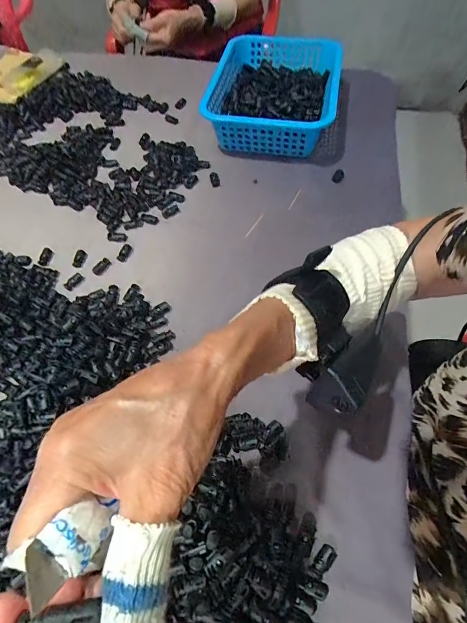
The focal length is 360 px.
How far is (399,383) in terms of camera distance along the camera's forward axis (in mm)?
405

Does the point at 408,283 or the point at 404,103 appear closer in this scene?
the point at 408,283

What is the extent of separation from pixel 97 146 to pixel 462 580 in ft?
2.52

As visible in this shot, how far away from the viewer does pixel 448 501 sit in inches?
12.27

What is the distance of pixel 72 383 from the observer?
0.38 m

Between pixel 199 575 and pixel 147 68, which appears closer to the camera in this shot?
pixel 199 575

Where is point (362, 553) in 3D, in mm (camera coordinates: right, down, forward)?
(117, 219, 326)

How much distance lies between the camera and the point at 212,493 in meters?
0.34

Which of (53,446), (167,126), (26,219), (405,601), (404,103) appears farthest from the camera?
(404,103)

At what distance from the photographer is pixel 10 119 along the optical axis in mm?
711

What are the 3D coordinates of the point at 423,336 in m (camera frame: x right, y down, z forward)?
(0.309, 0.040, 0.586)

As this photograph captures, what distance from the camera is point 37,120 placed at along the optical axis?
716 millimetres

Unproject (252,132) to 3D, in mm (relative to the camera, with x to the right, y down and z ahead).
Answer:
(32, -298, 599)

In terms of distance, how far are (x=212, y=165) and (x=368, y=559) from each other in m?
0.59

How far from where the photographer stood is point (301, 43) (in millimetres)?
702

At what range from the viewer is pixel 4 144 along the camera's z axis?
27.12 inches

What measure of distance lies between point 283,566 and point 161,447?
25.0 cm

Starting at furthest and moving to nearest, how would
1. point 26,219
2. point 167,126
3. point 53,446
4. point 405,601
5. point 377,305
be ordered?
point 167,126 → point 26,219 → point 405,601 → point 377,305 → point 53,446

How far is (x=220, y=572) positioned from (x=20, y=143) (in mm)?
771

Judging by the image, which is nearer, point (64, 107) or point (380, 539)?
point (380, 539)

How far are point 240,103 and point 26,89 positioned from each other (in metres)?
0.48

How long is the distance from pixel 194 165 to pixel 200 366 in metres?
0.53

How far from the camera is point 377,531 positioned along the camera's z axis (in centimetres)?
33.2
